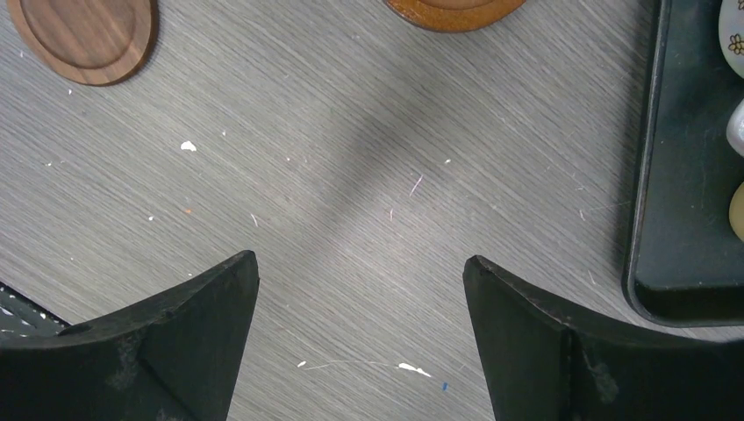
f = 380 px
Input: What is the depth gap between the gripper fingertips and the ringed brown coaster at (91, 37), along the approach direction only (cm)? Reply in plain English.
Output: About 14.8 cm.
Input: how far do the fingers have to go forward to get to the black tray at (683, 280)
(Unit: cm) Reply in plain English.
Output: Something like 4.8 cm.
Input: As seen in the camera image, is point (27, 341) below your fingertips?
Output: Yes.
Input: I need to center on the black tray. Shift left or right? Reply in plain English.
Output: Easy: right.
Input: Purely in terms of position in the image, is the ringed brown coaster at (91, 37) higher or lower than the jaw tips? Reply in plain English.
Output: The ringed brown coaster at (91, 37) is higher in the image.
